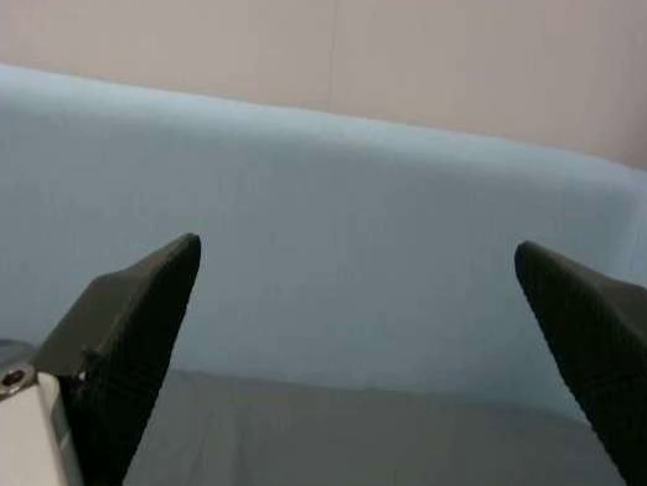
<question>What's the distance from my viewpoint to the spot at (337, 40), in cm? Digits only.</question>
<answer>43.1</answer>
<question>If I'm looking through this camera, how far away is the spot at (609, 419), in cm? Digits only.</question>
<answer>9.1</answer>
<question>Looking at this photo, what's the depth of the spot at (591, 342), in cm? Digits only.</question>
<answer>9.5</answer>
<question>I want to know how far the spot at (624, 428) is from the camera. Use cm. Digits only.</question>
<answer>8.6</answer>
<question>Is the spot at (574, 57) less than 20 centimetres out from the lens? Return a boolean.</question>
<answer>false</answer>
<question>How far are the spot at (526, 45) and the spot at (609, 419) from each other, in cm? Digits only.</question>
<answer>42.0</answer>
